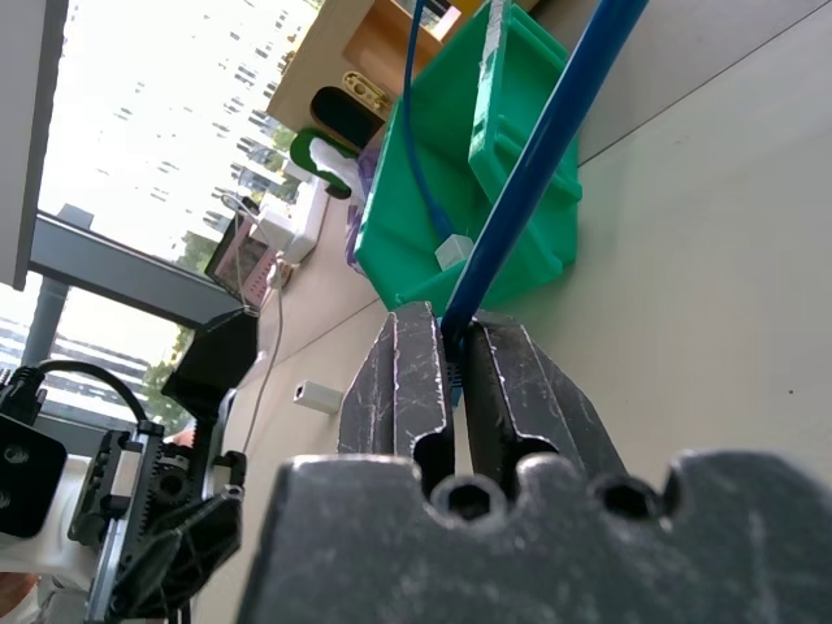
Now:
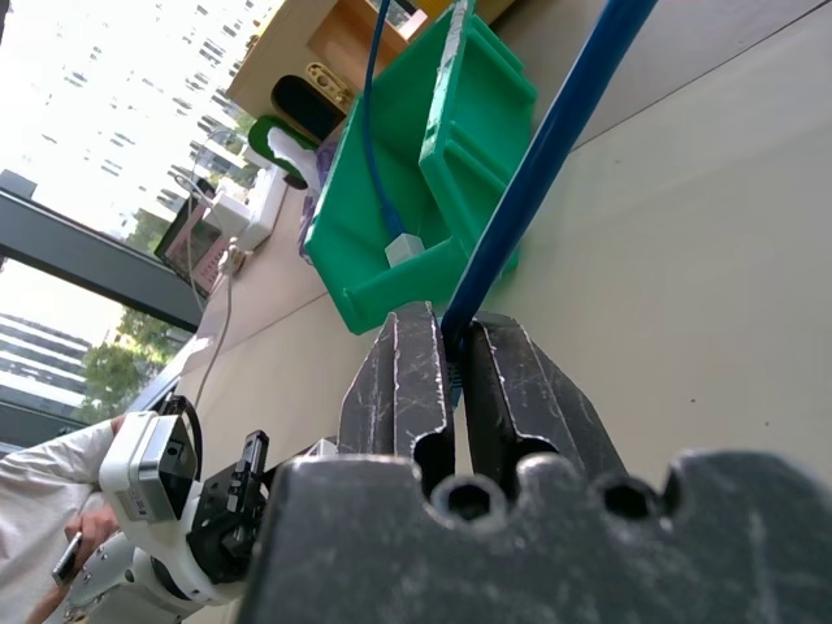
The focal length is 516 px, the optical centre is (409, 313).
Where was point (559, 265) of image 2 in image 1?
[623, 255]
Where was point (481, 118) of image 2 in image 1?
[528, 110]
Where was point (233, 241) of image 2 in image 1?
[279, 255]
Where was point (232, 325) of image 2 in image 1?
[284, 338]
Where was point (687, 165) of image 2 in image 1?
[760, 138]
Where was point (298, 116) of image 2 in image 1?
[337, 126]
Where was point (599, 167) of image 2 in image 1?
[659, 148]
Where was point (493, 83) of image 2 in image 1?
[537, 73]
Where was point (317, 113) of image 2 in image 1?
[356, 122]
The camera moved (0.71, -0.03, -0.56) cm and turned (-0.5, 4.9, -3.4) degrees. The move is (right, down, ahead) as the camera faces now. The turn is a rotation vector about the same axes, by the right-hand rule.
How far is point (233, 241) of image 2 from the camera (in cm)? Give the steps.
Match in image 1: (279, 255)
Lens distortion: small
Corrected for the turn = (279, 255) rotated by (0.5, -4.9, 3.4) degrees = (235, 240)
Shift in x = 235 − 233 = 2 px, too small to triangulate
Depth ≈ 75.5 cm
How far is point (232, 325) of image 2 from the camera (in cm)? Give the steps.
Match in image 1: (284, 338)
Lens distortion: small
Corrected for the turn = (284, 338) rotated by (0.5, -4.9, 3.4) degrees = (235, 325)
Shift in x = 235 − 232 = 3 px, too small to triangulate
Depth ≈ 67.6 cm
